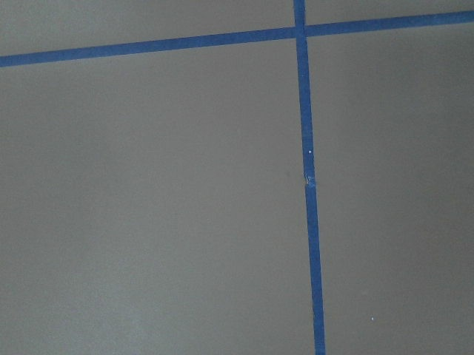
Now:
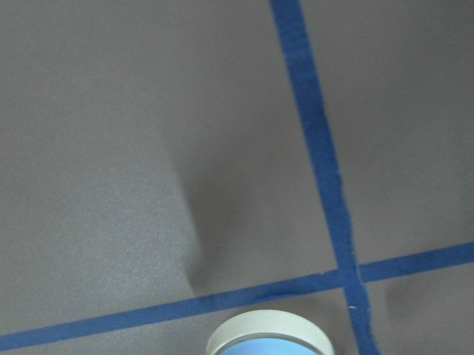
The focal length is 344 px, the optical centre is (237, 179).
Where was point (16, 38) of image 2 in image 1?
[206, 308]
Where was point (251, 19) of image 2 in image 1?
[303, 325]
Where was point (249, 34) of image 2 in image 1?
[301, 330]
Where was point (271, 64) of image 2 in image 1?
[307, 342]
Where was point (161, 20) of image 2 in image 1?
[267, 316]
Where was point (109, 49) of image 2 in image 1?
[243, 321]
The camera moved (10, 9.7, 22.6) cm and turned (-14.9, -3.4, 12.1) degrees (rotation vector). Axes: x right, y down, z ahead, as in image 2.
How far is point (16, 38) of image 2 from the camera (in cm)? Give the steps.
In image 1: (206, 308)
Lens distortion: small
Without the rotation = (206, 308) rotated by (14.9, 3.4, -12.1) degrees = (245, 215)
Disparity in x = 245 - 16 = 229 px
Pixels from centre = 245 - 237 = 8 px
Depth = (focal length * move right - pixels from centre * move ahead) / disparity = (344 * 10 - 8 * 22.6) / 229 = (3440 - 180.8) / 229 = 3259.2 / 229 = 14.2 cm
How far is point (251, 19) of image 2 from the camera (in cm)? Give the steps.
In image 1: (303, 325)
Lens distortion: small
Without the rotation = (303, 325) rotated by (14.9, 3.4, -12.1) degrees = (338, 212)
Disparity in y = 212 - 19 = 193 px
Pixels from centre = 212 - 179 = 33 px
Depth = (focal length * move down - pixels from centre * move ahead) / disparity = (344 * 9.7 - 33 * 22.6) / 193 = (3336.8 - 745.8) / 193 = 2591 / 193 = 13.4 cm
